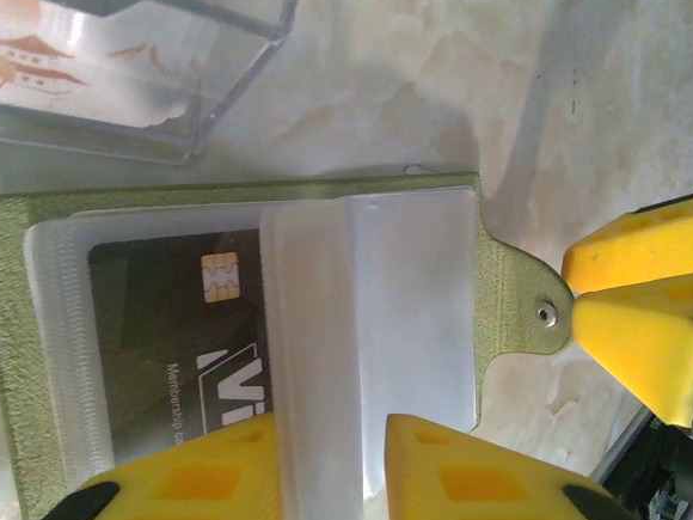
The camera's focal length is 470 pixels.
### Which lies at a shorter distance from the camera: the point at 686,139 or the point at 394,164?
the point at 394,164

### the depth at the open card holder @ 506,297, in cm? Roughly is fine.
around 18cm

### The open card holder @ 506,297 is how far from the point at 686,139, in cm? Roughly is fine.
around 24cm

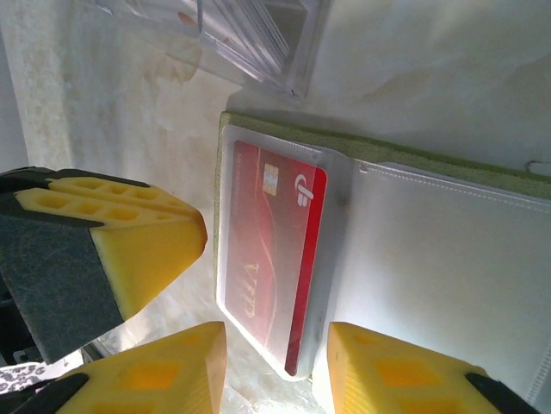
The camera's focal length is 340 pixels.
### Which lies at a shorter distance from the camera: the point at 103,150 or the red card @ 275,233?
the red card @ 275,233

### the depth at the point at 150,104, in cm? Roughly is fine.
around 21cm

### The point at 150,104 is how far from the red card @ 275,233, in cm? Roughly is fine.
around 14cm

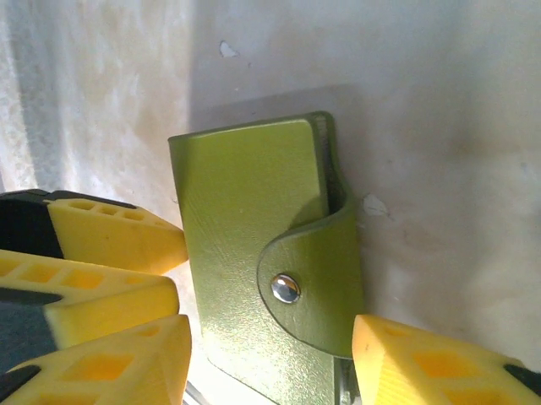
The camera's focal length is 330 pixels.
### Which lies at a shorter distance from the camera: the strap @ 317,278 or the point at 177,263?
the strap @ 317,278

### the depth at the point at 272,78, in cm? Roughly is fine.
around 12cm

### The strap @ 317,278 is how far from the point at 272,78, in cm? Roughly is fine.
around 7cm

